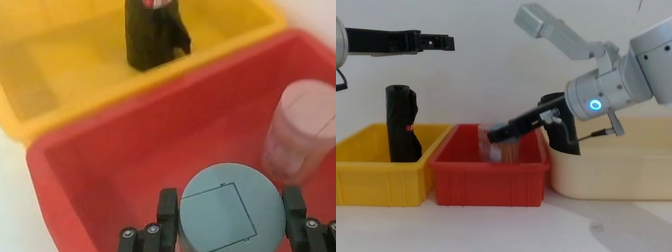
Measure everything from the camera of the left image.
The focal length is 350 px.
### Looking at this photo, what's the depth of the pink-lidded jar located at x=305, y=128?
0.227 m.

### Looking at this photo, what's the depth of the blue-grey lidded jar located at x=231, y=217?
0.162 m.

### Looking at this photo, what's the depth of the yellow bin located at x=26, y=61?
0.334 m.

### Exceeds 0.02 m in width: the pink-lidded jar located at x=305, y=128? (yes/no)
Yes.

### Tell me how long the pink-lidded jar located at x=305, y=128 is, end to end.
0.078 m.

